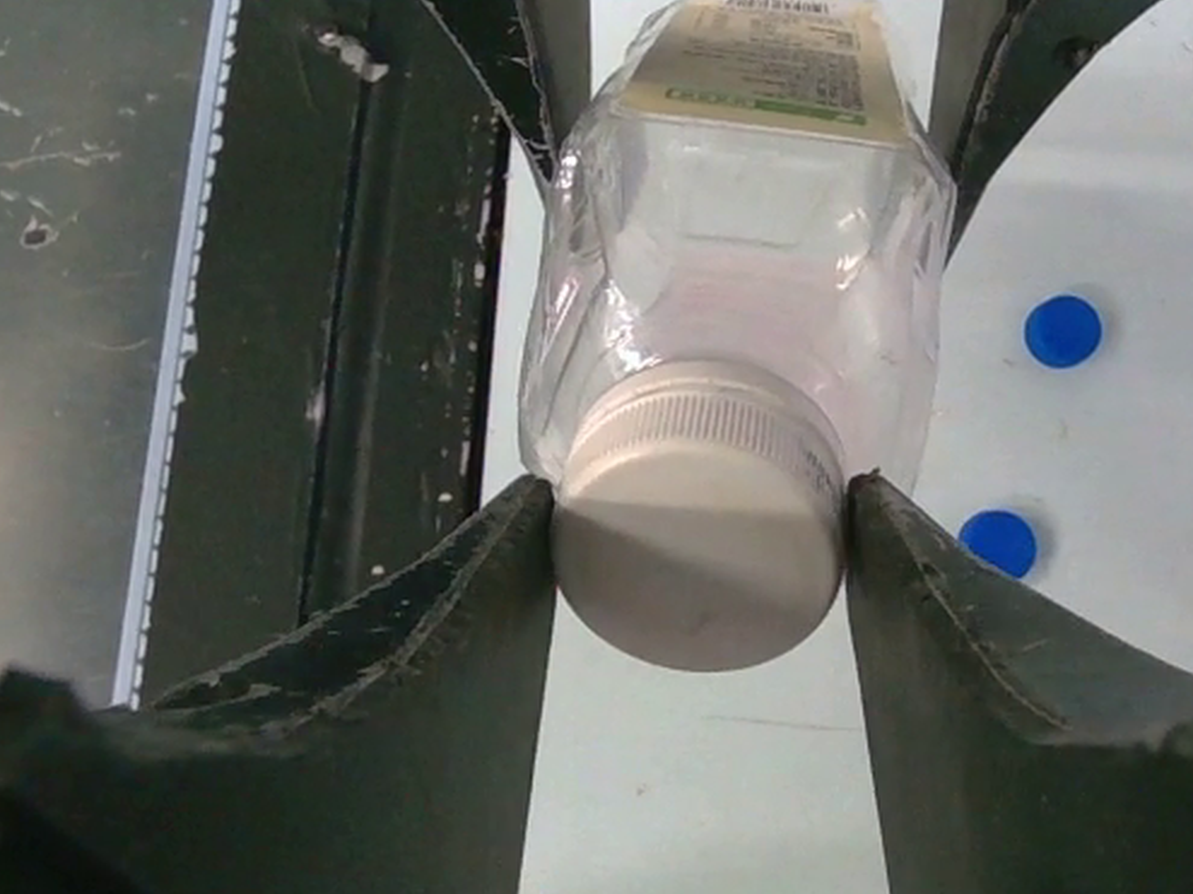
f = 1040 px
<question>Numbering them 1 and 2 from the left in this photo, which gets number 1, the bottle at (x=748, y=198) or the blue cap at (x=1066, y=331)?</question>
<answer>the bottle</answer>
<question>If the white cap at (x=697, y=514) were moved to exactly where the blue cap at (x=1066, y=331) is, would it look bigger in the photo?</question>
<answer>no</answer>
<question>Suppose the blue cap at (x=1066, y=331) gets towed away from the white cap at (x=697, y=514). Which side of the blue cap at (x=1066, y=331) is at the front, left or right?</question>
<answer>right</answer>
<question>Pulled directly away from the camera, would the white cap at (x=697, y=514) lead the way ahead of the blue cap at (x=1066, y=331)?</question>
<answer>no</answer>
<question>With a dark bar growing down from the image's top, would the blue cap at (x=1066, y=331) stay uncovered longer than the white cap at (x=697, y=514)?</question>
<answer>no</answer>
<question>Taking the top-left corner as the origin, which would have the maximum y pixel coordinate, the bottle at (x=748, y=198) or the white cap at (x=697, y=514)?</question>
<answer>the white cap</answer>
